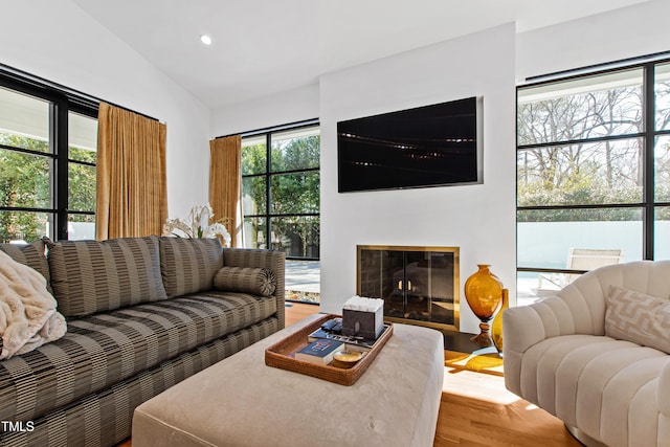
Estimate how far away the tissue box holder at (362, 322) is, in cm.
142.8
